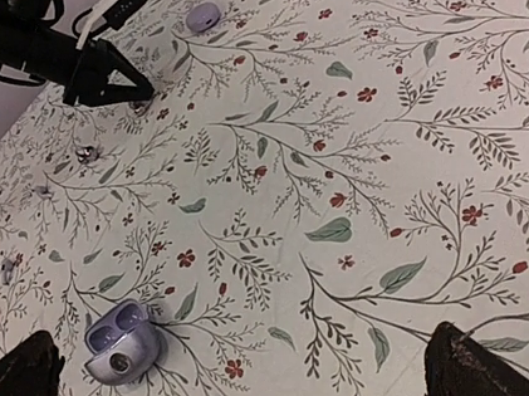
how much distance between gripper fingers and the charging case at pixel 122,341
Roughly 21.6 cm
left or right of the jaws: the floral cloth at pixel 390,152
Right
How far forward along the approach axis does the floral cloth at pixel 390,152 sit relative to the gripper's fingertips?
Roughly 20.4 cm
